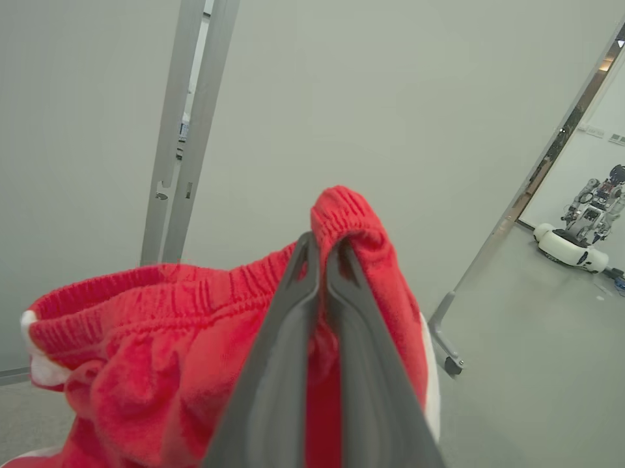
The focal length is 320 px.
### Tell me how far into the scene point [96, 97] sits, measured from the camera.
Maybe 17.6 inches.

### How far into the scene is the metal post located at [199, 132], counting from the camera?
I'd estimate 21.6 inches.

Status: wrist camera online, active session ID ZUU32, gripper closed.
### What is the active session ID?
The active session ID is ZUU32.

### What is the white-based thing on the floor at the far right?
It looks like a piece of robotic equipment with a rounded white base and dark mechanical parts.

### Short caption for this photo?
Gripper holding up red fabric

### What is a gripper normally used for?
Grasping and holding objects

